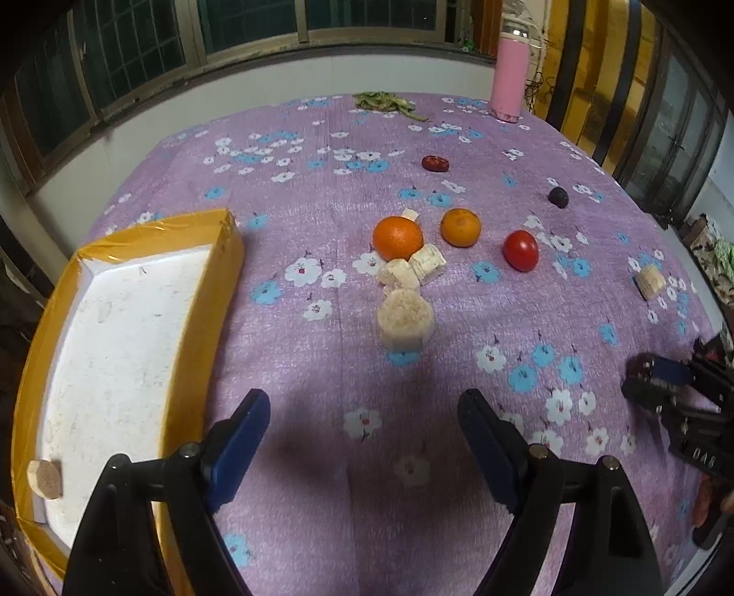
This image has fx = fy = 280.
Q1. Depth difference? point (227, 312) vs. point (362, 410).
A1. Around 3.4 cm.

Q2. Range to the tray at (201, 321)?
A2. Around 14.3 cm.

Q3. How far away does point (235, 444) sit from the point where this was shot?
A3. Around 7.6 cm.

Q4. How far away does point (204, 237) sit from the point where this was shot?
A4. Around 20.0 cm.

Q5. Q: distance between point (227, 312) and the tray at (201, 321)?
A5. Around 3.7 cm.

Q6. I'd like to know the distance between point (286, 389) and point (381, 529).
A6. Around 9.3 cm.

